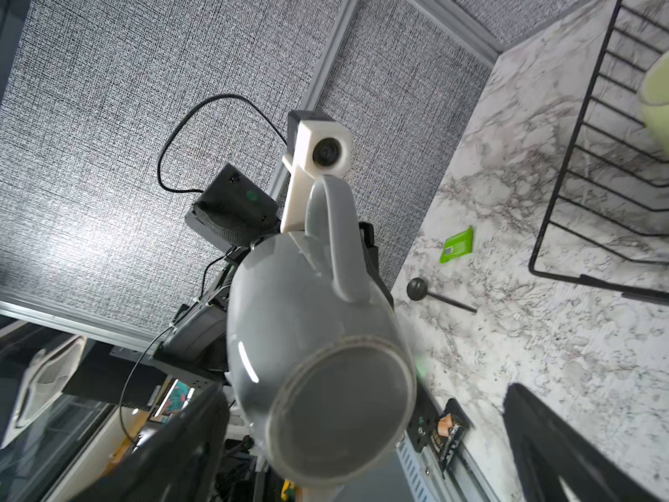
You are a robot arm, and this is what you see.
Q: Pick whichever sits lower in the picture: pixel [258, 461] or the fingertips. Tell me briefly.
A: Pixel [258, 461] is lower in the picture.
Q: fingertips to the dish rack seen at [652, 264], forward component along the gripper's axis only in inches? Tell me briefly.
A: 6.9 inches or so.
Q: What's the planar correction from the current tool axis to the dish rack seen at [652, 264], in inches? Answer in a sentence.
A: Move 11.5 inches right and 2.3 inches down.
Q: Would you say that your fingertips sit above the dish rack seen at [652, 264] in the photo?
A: No.
